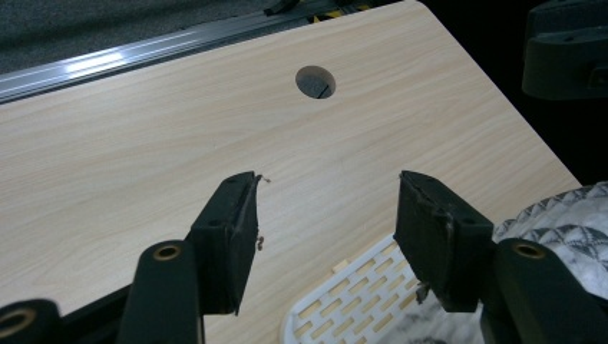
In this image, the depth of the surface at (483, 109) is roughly 41.1 cm.
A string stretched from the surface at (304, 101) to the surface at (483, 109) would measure 24.5 cm.
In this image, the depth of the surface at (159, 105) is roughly 31.0 cm.
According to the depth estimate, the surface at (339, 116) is 35.5 cm from the camera.
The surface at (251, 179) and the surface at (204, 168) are 21.0 cm apart.
